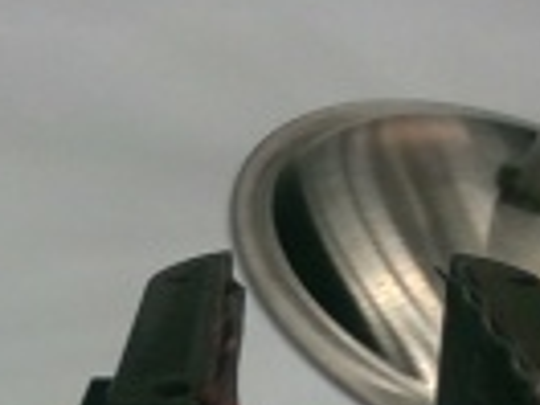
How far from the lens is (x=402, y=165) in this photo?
247 millimetres

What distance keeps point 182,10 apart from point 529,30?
0.14m

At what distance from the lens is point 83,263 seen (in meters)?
0.20

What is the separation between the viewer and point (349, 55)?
1.012 feet

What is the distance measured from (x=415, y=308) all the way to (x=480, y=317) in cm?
10.8

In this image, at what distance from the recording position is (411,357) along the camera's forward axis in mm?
185

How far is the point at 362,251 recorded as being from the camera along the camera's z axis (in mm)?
211

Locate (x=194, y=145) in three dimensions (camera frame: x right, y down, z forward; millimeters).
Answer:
(-20, -15, 243)

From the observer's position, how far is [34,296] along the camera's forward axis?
18.3 centimetres

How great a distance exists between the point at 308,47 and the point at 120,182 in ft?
0.36

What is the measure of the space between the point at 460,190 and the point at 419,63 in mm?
86

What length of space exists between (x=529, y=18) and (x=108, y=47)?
182 millimetres

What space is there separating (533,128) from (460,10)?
100mm

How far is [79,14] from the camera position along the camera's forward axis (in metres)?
0.29

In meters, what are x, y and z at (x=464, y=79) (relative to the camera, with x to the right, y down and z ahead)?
(0.067, -0.041, 0.313)

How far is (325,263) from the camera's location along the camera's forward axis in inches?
8.05

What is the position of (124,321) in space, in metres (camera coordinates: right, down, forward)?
(-0.030, 0.025, 0.183)

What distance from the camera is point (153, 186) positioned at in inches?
8.81
